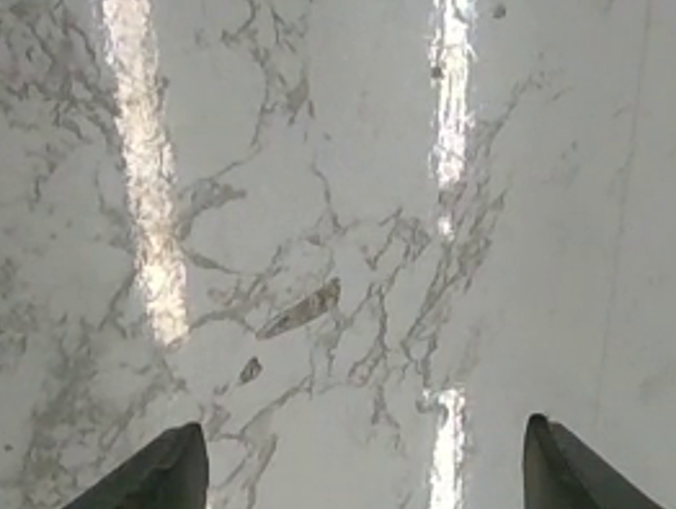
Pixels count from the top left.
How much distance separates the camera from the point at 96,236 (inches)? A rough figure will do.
9 inches

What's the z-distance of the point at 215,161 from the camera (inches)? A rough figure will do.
9 inches

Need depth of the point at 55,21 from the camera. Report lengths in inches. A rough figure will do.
8 inches

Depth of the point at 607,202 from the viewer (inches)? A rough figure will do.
12 inches

